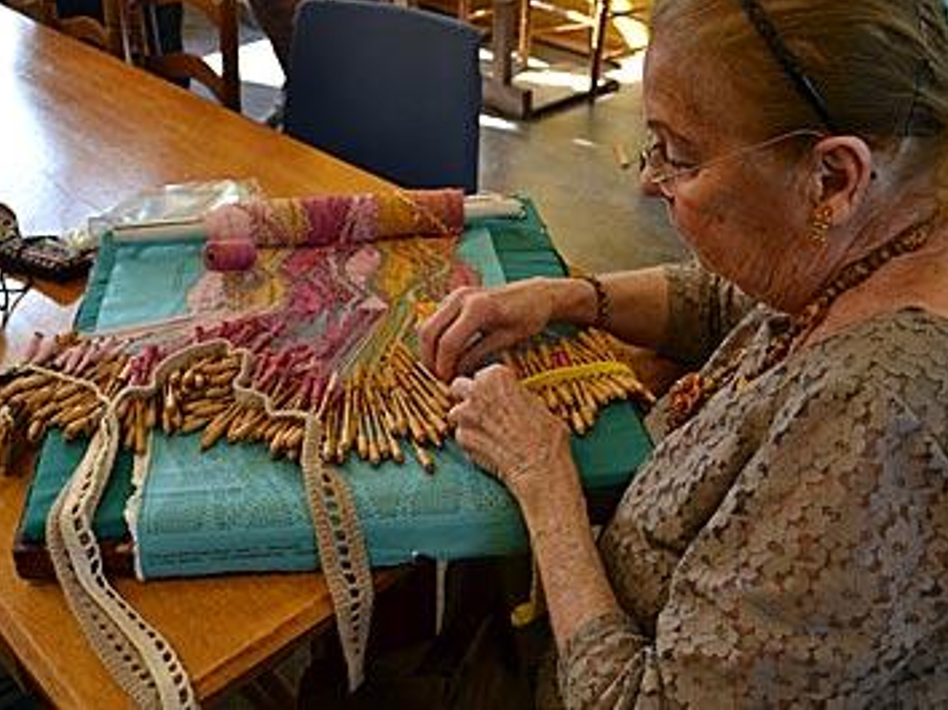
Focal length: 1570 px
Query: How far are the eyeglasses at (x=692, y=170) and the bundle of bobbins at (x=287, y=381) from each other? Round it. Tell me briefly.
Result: Just about 35 centimetres.
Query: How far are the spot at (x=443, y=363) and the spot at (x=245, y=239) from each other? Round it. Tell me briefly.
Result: Just about 26 centimetres.
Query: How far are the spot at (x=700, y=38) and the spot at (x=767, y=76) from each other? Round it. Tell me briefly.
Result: Just about 5 centimetres.
